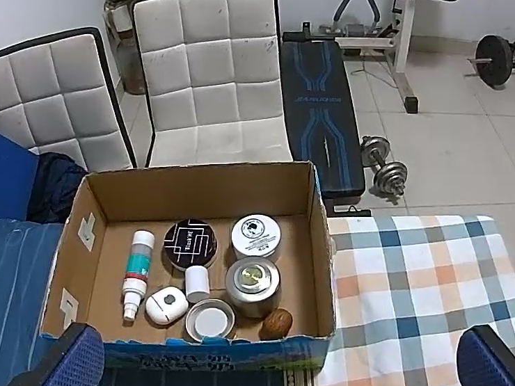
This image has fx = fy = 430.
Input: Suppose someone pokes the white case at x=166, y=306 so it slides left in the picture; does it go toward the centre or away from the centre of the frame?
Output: Away from the centre.
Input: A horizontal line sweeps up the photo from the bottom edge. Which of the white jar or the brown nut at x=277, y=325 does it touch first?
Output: The brown nut.
